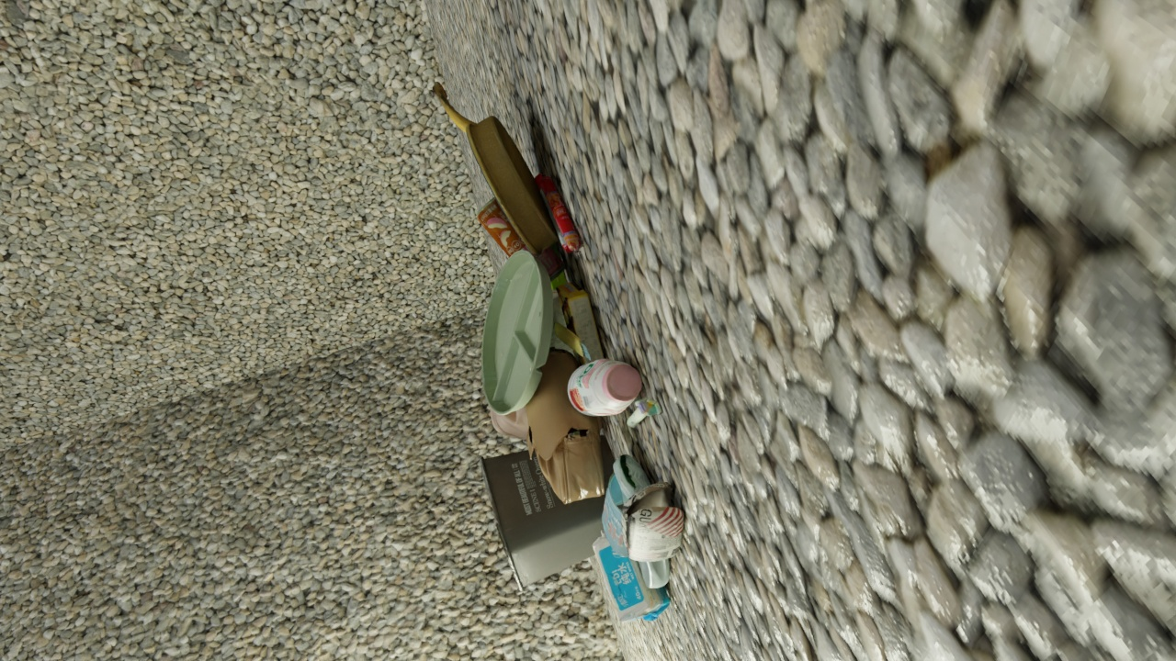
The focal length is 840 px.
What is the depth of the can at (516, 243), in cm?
125.5
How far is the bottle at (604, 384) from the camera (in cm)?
97.7
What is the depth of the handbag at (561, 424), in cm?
114.5
